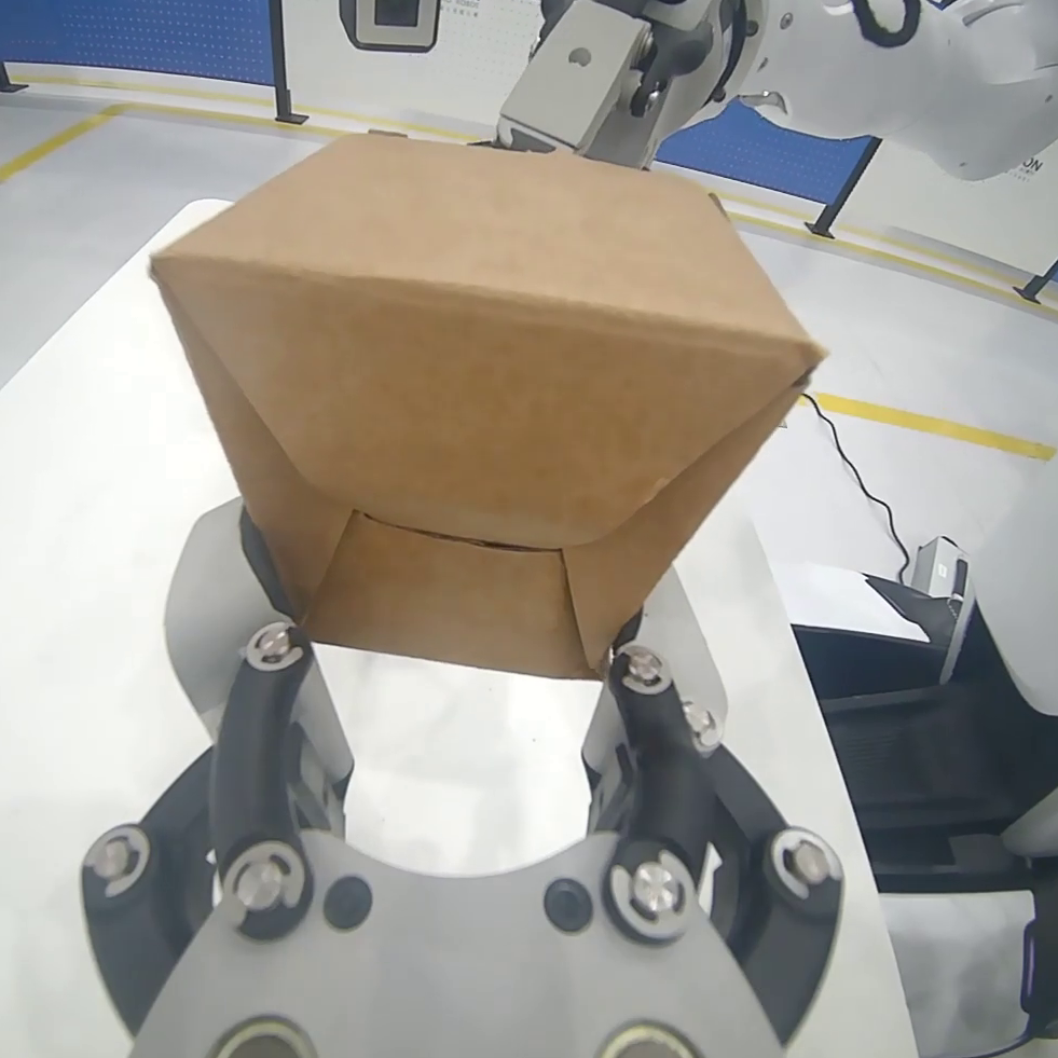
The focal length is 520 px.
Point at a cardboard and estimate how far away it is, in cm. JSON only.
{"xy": [481, 382], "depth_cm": 6.3}
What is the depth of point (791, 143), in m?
2.426
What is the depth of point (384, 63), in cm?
234.7
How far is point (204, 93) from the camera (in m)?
2.478
